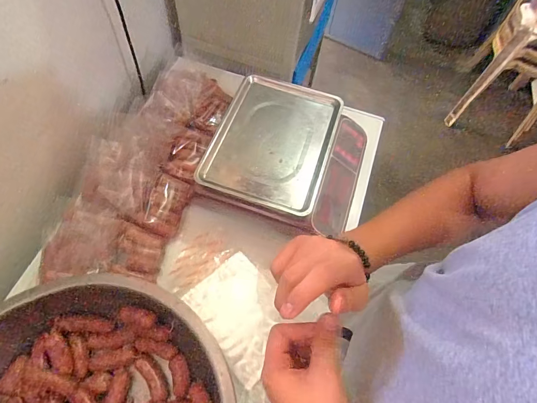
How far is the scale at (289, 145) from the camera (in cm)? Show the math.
Opposite edges: (216, 129), (368, 182)
Physical size ≈ 36.5 cm
Size in pixels = √((368 − 216)² + (182 − 129)²) = 161 px
Focal length ≈ 340 px
Depth = focal length × physical size / size in pixels = 340 × 36.5 / 161 = 77.1 cm
